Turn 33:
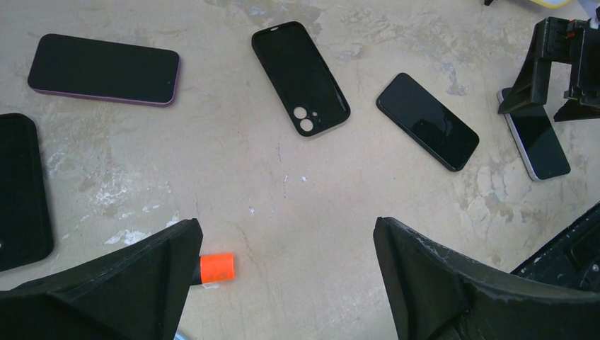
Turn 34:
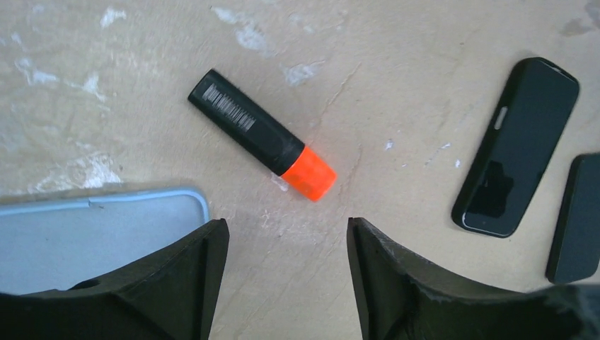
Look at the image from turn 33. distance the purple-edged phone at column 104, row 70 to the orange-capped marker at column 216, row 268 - 25.1 cm.
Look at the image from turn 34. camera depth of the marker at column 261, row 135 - 18.4 cm.
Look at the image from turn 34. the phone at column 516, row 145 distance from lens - 25.6 cm.
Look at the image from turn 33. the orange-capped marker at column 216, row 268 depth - 30.3 cm.
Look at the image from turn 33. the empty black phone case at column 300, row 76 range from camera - 38.8 cm.
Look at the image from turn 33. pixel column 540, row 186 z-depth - 43.3 cm.
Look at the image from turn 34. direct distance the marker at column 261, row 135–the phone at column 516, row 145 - 21.8 cm.
